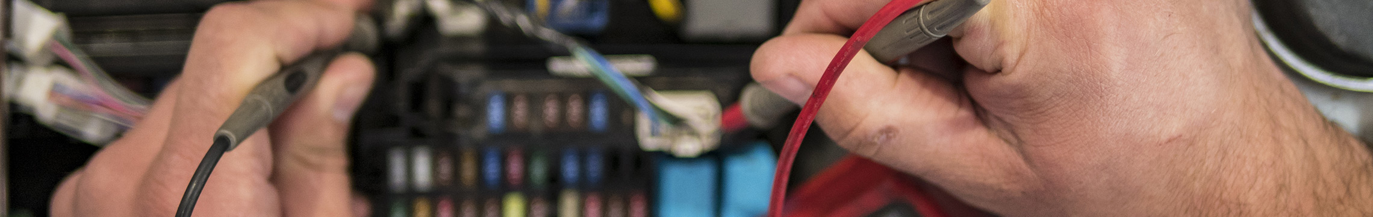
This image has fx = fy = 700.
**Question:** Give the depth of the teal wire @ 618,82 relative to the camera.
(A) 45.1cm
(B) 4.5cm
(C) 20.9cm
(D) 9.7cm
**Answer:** C

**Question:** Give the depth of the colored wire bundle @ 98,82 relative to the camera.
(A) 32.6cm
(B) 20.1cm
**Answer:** B

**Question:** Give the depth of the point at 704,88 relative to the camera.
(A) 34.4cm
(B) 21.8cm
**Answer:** B

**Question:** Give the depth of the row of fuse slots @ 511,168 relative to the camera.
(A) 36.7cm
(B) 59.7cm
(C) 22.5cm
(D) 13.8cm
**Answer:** C

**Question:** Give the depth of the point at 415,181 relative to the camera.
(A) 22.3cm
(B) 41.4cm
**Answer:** A

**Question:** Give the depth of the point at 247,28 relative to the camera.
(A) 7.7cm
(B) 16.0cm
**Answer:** B

